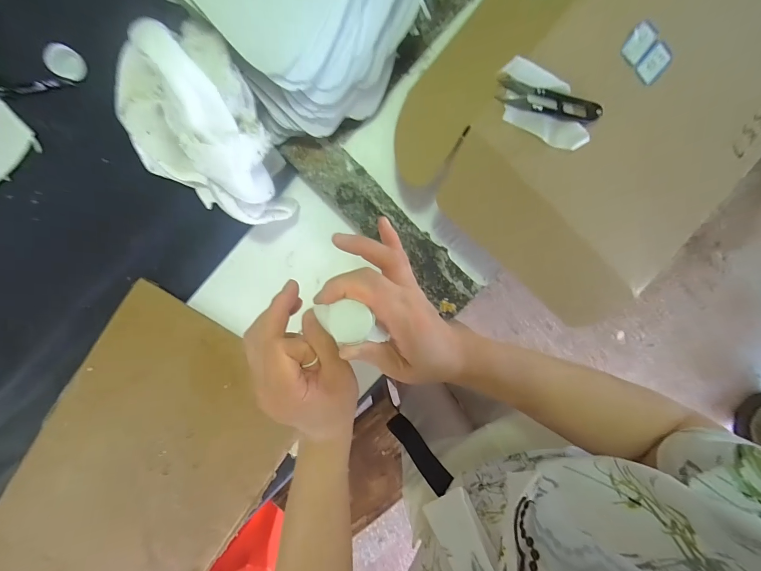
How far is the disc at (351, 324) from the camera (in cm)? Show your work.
Edges: (328, 320), (375, 320)
Real size ≈ 3.1 cm
Apparent size = 375 - 328 = 47 px
Focal length ≈ 320 px
Depth = focal length × real size / apparent size = 320 × 3.1 / 47 = 21.1 cm
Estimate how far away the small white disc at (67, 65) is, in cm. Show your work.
Edges: (43, 50), (87, 73)
Real size ≈ 5.8 cm
Apparent size = √((87 - 43)² + (73 - 50)²) = 50 px
Depth = focal length × real size / apparent size = 320 × 5.8 / 50 = 37.1 cm
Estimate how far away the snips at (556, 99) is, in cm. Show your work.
Edges: (498, 81), (602, 114)
Real size ≈ 10.6 cm
Apparent size = √((602 - 498)² + (114 - 81)²) = 109 px
Depth = focal length × real size / apparent size = 320 × 10.6 / 109 = 31.1 cm
